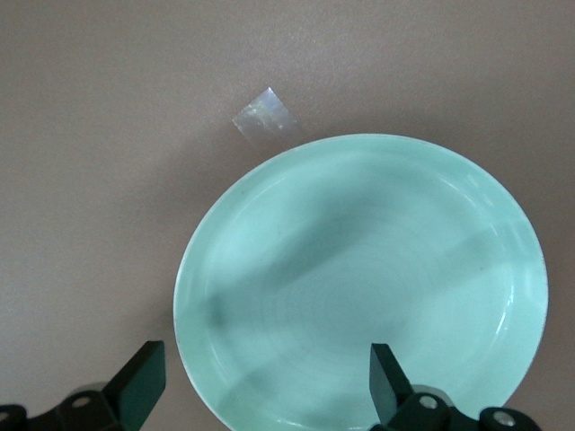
* **tool tip to the green plate at (x=359, y=287):** 2.2 inches
